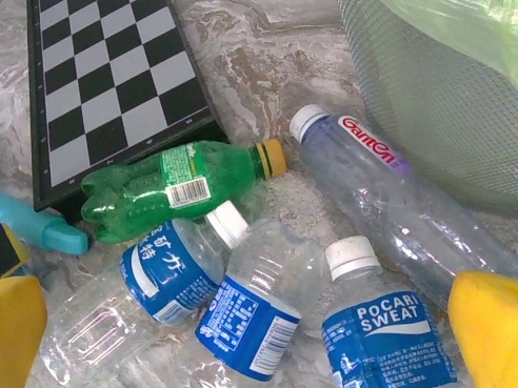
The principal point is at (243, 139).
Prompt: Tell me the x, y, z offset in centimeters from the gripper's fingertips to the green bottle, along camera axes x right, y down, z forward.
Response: (-4.5, -0.4, 21.3)

